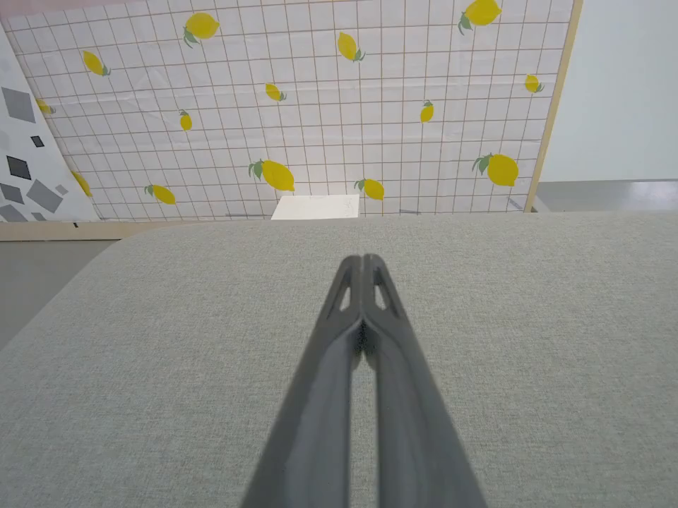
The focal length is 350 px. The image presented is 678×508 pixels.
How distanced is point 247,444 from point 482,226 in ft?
1.065

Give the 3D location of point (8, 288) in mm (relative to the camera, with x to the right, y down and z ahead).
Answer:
(-981, 103, 1016)

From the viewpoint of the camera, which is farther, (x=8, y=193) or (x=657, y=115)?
(x=8, y=193)

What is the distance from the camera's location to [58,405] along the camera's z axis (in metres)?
0.250

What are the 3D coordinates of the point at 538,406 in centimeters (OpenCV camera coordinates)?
(12.6, 9.6, 21.3)

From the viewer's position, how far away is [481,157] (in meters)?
0.863

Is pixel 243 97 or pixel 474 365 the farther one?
pixel 243 97

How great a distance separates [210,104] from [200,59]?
10.0 centimetres

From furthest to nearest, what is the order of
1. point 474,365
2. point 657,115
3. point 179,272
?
point 657,115, point 179,272, point 474,365

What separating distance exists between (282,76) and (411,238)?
0.600m

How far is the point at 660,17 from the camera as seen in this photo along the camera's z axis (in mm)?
795

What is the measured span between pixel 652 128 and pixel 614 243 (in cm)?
96.9

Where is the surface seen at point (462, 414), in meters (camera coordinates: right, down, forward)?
(0.077, 0.100, 0.214)

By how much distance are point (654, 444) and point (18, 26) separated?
124.7 cm

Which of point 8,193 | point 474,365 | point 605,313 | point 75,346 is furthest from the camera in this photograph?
point 8,193

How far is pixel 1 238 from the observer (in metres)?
1.181

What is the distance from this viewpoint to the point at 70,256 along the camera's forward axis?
3.626ft

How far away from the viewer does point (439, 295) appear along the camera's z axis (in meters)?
0.298

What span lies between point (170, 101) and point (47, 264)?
695 millimetres

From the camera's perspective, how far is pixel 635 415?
0.662ft

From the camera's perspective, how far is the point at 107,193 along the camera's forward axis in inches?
40.10

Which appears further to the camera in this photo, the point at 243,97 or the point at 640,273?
the point at 243,97

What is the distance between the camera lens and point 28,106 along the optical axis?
86.2 cm
